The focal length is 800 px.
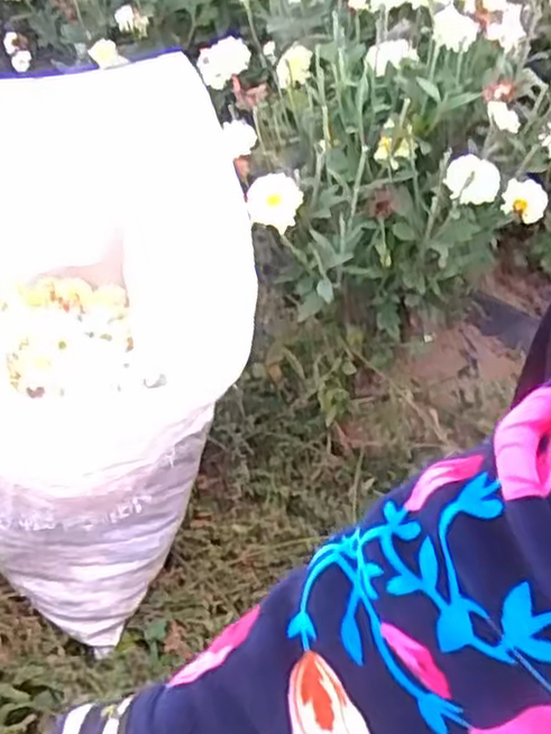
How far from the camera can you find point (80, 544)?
664 millimetres

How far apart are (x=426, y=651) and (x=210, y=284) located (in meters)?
0.43

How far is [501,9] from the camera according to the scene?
2.124 ft

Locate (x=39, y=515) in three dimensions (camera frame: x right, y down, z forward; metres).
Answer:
(-0.173, 0.109, 0.571)

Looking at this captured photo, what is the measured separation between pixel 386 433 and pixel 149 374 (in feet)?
0.84

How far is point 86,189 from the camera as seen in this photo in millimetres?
752

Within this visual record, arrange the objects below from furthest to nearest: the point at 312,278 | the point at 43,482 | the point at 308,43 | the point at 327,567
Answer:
the point at 308,43 > the point at 312,278 > the point at 43,482 > the point at 327,567

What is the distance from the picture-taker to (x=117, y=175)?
0.75 metres

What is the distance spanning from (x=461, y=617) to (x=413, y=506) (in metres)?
0.04

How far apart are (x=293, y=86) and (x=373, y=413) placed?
1.031ft

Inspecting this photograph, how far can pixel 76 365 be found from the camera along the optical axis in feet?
2.28

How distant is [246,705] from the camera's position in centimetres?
25.8

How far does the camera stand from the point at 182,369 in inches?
23.96

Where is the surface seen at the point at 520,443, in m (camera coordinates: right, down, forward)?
(0.070, 0.022, 0.229)

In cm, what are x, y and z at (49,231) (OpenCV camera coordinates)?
(-22.0, -13.0, 77.8)

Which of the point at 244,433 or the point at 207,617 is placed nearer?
the point at 207,617

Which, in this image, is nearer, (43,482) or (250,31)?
(43,482)

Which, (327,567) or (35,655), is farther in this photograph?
(35,655)

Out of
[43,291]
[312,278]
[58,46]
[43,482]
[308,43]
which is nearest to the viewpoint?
[43,482]

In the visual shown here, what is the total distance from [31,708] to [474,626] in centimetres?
52.1

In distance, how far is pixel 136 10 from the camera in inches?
32.25

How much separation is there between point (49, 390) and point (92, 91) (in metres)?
0.25

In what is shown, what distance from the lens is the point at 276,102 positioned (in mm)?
712
